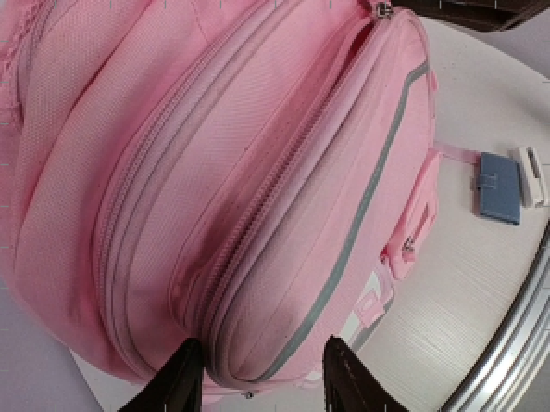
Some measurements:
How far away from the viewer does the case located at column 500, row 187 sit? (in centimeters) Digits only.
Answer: 34.3
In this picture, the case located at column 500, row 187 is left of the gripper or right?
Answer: right
